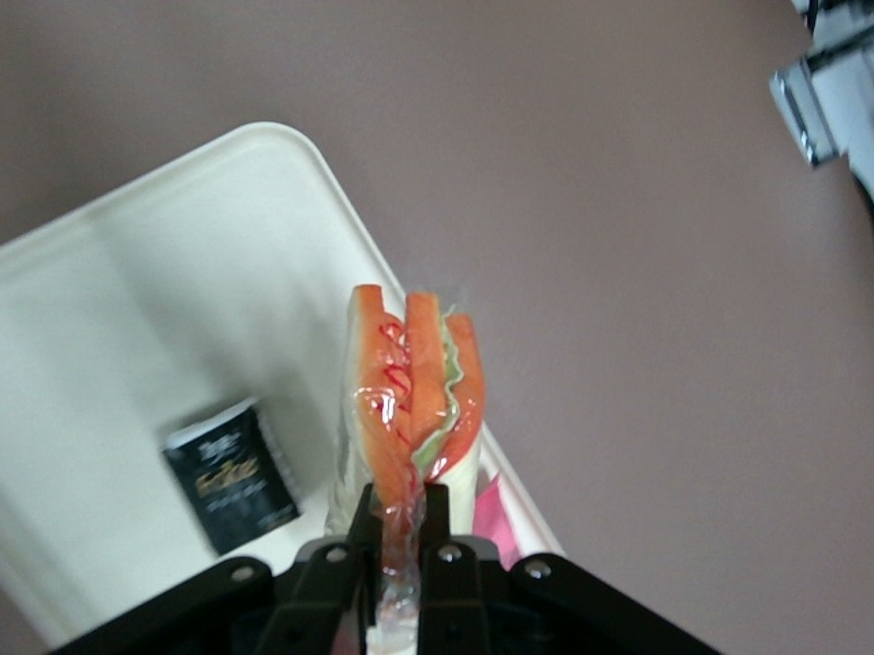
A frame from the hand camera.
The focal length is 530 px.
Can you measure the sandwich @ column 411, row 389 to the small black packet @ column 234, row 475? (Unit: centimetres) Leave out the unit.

18.1

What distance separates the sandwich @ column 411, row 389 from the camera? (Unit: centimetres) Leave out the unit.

16.1

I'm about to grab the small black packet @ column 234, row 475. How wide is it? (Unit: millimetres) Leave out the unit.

49

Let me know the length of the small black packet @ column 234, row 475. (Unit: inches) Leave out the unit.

2.8

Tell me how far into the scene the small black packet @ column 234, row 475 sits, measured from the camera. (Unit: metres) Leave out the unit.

0.292

